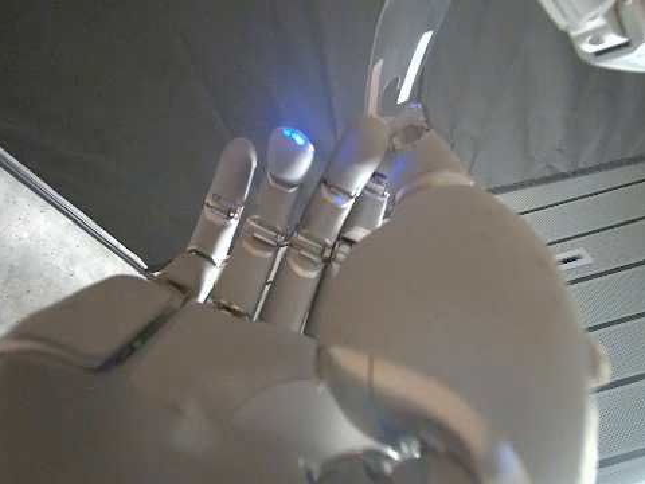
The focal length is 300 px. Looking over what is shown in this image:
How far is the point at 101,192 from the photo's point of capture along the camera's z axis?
0.613 m

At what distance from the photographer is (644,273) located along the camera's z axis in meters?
1.449

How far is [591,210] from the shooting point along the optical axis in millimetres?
1670

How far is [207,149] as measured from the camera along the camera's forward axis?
58.6cm

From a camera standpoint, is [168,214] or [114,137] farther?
[168,214]

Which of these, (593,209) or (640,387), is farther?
(593,209)

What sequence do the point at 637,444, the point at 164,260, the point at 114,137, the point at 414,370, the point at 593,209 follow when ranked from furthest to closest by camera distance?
the point at 593,209 → the point at 637,444 → the point at 164,260 → the point at 114,137 → the point at 414,370

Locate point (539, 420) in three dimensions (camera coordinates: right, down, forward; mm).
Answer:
(36, 27, 51)

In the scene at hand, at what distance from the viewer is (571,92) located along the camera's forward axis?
0.671 metres

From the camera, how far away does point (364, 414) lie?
0.058 metres

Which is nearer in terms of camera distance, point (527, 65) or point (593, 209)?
point (527, 65)

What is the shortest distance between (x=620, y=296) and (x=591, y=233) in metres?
0.329

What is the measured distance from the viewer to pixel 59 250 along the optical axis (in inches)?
27.18

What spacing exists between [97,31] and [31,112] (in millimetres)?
188

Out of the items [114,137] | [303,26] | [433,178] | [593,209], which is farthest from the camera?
[593,209]

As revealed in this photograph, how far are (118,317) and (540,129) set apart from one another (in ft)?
2.950

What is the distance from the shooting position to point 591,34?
0.110 meters

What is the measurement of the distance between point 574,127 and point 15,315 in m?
1.272

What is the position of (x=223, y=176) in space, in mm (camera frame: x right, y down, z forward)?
(-41, -24, 120)

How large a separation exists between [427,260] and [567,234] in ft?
6.467

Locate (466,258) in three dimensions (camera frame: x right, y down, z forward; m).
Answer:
(0.029, 0.003, 0.062)

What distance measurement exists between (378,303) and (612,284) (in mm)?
1896

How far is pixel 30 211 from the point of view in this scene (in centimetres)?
63.2
